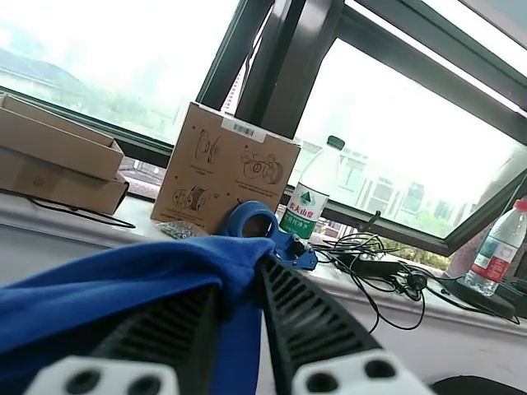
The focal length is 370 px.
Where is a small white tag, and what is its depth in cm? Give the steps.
Location: (255, 133)
Edges: (222, 120), (264, 137)
Apparent size = sqrt((264 - 222)**2 + (137 - 120)**2) = 45 px
Physical size ~ 6.8 cm
Distance = focal length * physical size / apparent size = 370 * 6.8 / 45 = 55.9 cm
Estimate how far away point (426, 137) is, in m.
1.063
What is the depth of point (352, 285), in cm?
61.5
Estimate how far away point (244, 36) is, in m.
0.759
